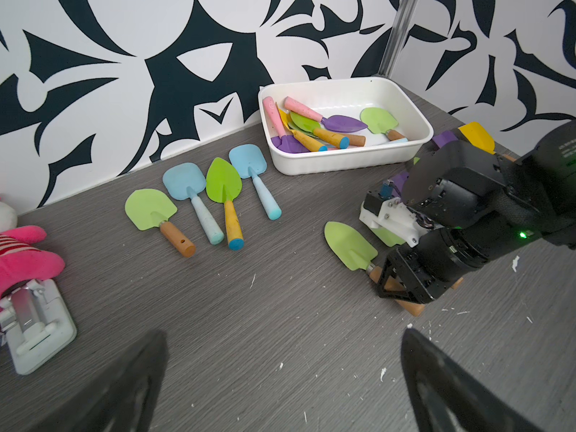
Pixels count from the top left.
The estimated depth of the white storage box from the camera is 63 cm.
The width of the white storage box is 35 cm.
